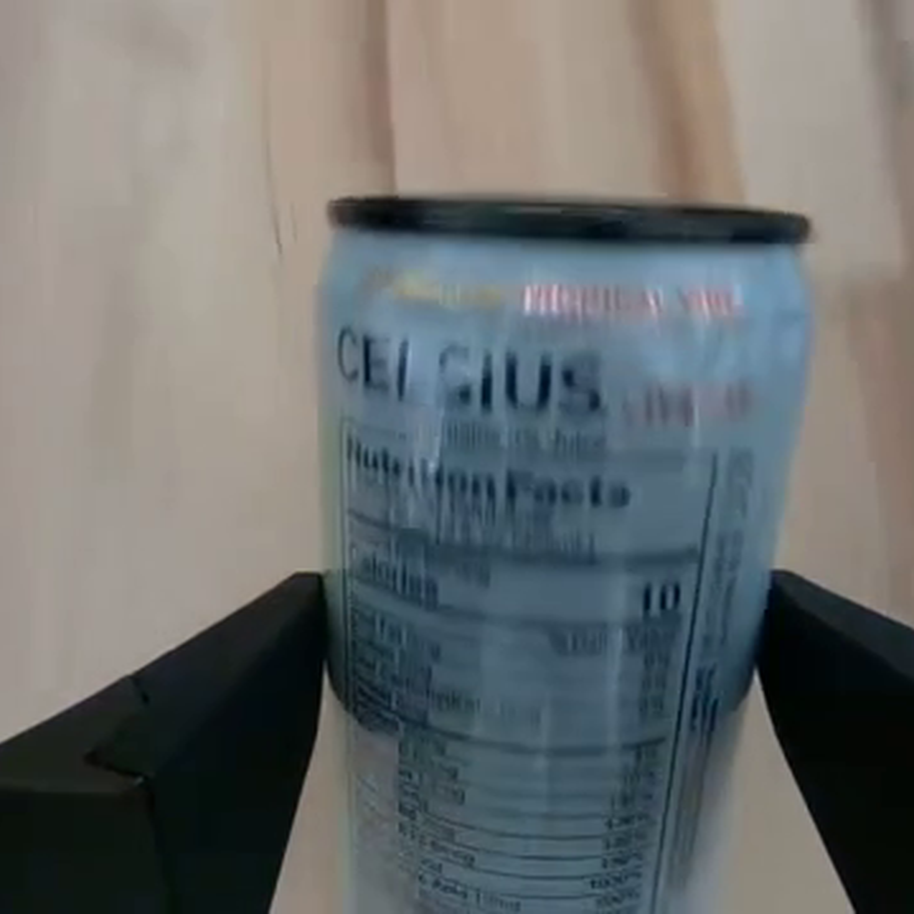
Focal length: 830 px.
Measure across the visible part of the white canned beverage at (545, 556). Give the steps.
Physical size ≈ 4.9 cm
Endpoints: (331, 556), (773, 556)
Size in pixels = 773 − 331 = 442 px
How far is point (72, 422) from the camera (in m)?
0.200
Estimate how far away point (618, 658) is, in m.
0.084
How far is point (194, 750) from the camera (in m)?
0.066
